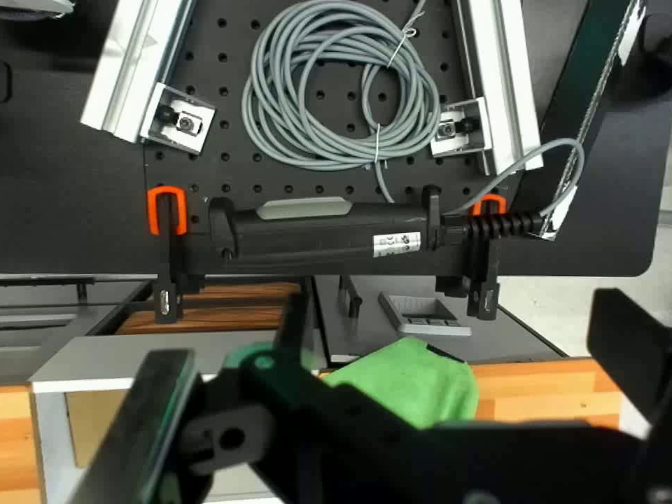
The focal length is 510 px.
Between the point at (23, 426) and the point at (563, 296), which is nearer the lens?
A. the point at (23, 426) B. the point at (563, 296)
-> A.
Depth of the black table at (51, 196) from the viewer?
A. 35.1 inches B. 61.9 inches C. 11.3 inches D. 19.9 inches
-> D.
How much distance separates the camera from the point at (27, 327)?
A. 6.3 inches B. 29.9 inches C. 13.7 inches
-> B.
Would you say the point at (607, 261) sits under 10 inches away from the camera?
A. No B. Yes
-> A.
